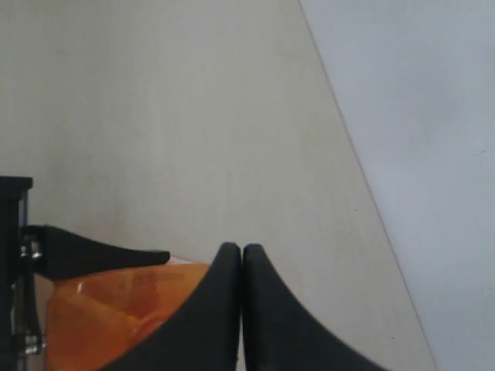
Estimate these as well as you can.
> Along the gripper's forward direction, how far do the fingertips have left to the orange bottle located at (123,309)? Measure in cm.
3.2 cm.
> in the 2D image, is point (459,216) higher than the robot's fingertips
Yes.
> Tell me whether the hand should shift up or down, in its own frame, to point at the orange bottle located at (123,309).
It's down.
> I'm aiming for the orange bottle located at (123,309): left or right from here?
Left, as far as I can tell.
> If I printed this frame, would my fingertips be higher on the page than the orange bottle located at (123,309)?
Yes.
